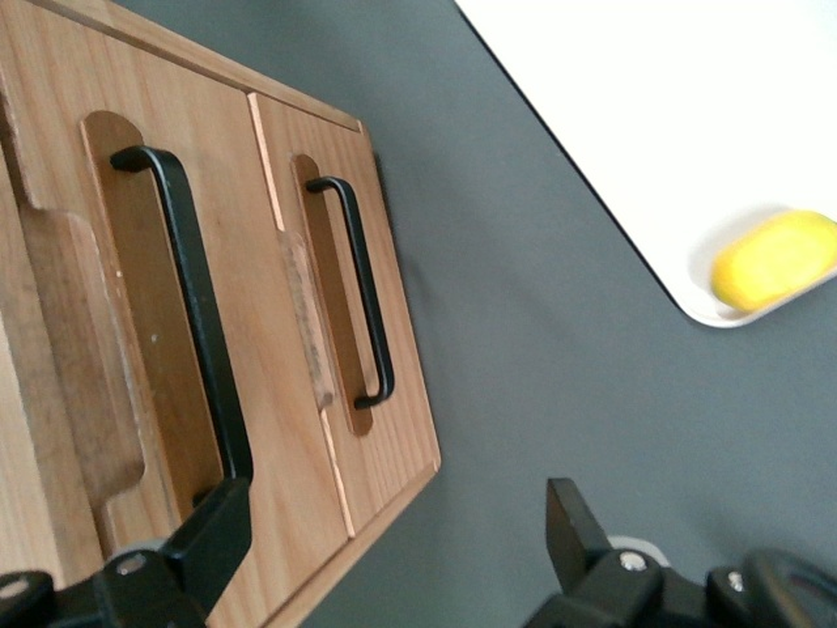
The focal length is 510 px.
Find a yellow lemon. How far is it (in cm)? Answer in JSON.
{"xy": [789, 251], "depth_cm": 32.7}
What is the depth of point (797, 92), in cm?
34.9
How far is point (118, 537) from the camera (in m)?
0.201
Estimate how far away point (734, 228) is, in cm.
37.4
